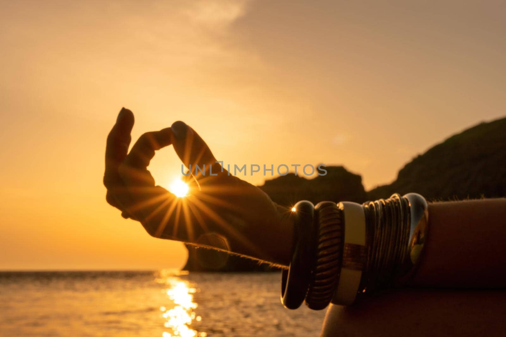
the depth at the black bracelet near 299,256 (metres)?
0.468 m
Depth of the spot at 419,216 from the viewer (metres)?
0.449 m
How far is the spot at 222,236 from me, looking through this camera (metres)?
0.473 m
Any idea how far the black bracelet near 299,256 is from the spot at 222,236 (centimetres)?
5.7 cm
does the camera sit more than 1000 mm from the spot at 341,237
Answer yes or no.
no
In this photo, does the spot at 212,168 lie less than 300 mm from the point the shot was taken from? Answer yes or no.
no
